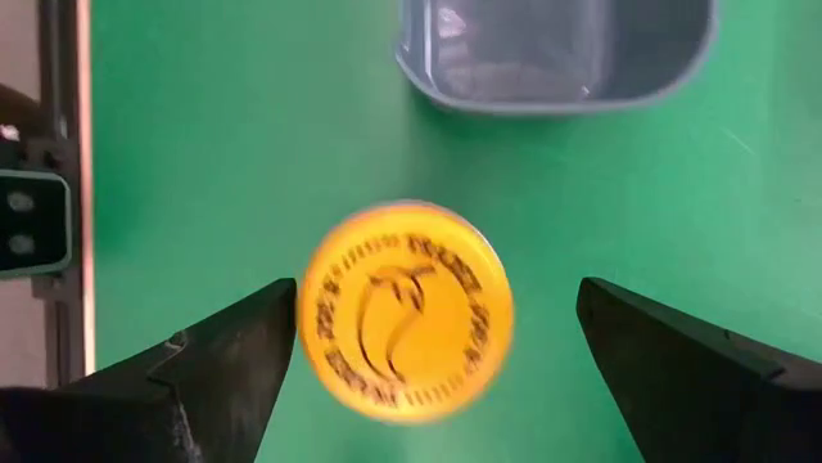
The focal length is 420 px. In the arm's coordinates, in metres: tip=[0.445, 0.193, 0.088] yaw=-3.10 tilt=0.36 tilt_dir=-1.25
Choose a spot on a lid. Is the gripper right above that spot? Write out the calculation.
Lid: at (406, 302)
Where the gripper would land: (449, 301)
Offset right in the image ≈ -0.009 m
Offset up in the image ≈ 0.003 m
Image right, in the arm's axes = (cos(yaw), sin(yaw)) = (cos(-3.10), sin(-3.10)) = (-0.999, -0.042)
Image up, in the arm's axes = (-sin(yaw), cos(yaw)) = (0.042, -0.999)
Move = offset right × image right + offset up × image up = -0.009 × (-0.999, -0.042) + 0.003 × (0.042, -0.999) = (0.009, -0.003) m
Target = tip + move = (0.445, 0.193) + (0.009, -0.003) = (0.454, 0.190) m
Length of the move = √(0.009² + (-0.003)²) = 0.009 m
Lined up (within 0.02 m)? 0.009 < 0.02, so yes
